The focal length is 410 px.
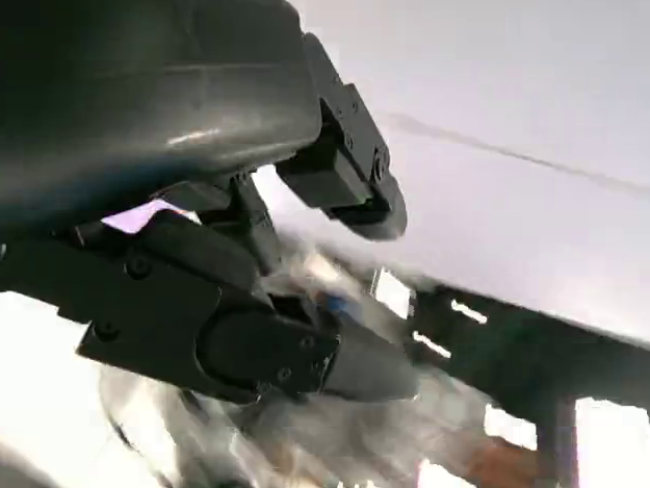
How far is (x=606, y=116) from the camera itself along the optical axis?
1.770ft

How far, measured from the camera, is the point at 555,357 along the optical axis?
2660 millimetres

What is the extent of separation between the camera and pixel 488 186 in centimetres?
65.6

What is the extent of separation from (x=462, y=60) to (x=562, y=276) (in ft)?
1.469

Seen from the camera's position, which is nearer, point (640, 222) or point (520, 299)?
point (640, 222)

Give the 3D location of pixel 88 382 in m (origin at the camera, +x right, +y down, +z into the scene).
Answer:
(-0.213, 0.125, 0.367)

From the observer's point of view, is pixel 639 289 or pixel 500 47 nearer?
pixel 500 47

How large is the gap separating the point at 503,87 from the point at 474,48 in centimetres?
6.8

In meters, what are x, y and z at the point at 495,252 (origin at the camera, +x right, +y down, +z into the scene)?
(0.311, 0.015, 0.745)

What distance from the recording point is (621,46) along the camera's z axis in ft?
1.583

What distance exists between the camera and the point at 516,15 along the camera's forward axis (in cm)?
48.8

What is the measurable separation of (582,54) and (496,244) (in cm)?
33.2

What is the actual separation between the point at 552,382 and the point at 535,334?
0.341 m

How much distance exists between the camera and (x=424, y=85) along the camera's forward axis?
1.871 ft

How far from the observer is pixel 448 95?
57.1 centimetres

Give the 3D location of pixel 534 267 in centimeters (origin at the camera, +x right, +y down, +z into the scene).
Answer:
(38.5, 4.4, 74.8)

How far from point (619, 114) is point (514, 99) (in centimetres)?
13.6

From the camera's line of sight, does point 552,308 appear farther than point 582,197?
Yes

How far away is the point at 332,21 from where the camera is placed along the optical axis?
544 mm

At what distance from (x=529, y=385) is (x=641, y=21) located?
9.145 ft

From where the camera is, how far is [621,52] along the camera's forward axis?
48.6 centimetres
